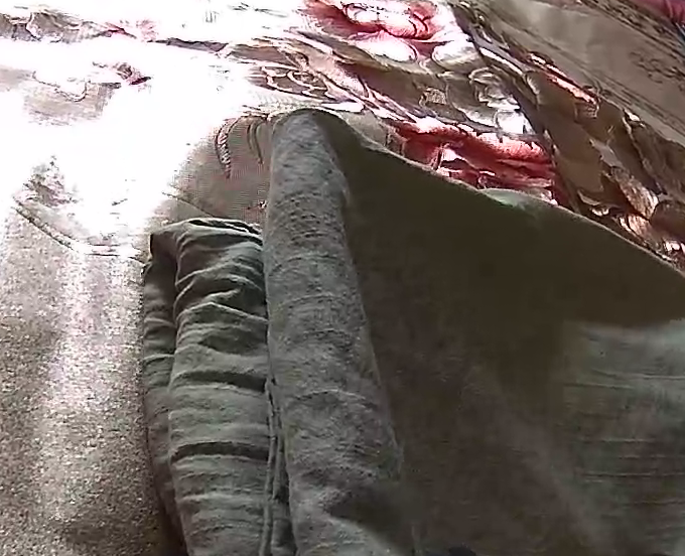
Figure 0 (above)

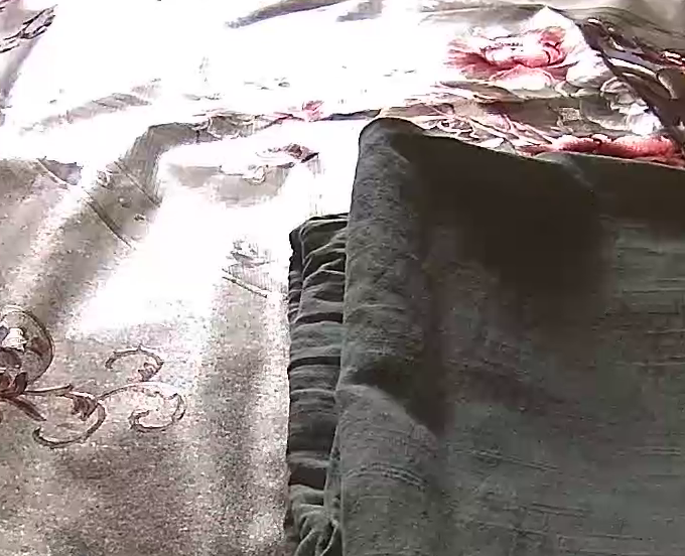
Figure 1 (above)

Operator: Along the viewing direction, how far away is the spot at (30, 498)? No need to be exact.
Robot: Estimated at 0.19 m.
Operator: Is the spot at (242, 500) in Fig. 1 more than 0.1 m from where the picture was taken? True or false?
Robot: true
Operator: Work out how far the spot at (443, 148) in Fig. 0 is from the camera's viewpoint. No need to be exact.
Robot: It's about 0.32 m away.
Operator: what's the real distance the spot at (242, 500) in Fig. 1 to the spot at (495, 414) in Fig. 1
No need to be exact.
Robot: Best guess: 0.07 m.
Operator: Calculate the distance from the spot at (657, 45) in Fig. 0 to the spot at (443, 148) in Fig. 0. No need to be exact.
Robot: Just about 0.61 m.
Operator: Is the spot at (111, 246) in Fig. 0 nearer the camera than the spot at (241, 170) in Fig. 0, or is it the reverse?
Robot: It looks like the spot at (111, 246) in Fig. 0 is nearer.
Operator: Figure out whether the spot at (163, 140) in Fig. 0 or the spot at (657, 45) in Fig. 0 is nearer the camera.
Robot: The spot at (163, 140) in Fig. 0, I think.
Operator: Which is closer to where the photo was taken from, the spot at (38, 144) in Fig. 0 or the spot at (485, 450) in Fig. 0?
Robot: The spot at (485, 450) in Fig. 0, I think.
